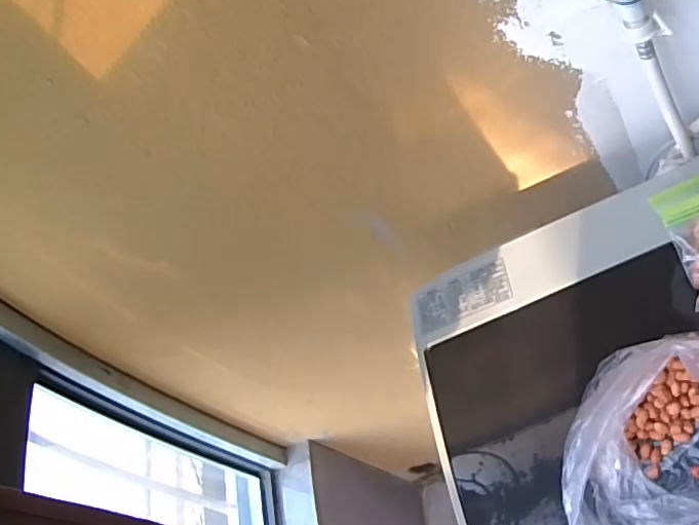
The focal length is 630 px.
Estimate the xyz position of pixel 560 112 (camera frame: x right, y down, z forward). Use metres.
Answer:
(0.241, -0.178, 0.695)

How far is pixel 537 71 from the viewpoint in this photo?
0.651 metres

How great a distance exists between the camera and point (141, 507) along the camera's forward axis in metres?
1.513

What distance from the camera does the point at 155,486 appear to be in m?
1.554

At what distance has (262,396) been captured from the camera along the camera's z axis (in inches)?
46.55

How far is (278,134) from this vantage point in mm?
697

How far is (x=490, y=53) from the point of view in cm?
63.0

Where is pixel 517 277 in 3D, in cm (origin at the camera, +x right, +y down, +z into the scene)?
(18.2, 1.7, 66.3)

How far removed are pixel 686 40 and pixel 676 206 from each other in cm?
23.7

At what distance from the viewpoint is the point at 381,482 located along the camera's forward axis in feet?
4.932

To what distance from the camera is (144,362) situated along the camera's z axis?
1.017 m

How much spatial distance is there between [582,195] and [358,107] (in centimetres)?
34.4

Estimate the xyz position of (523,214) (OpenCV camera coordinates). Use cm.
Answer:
(23.9, -6.6, 83.9)

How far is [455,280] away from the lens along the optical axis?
71.5 centimetres
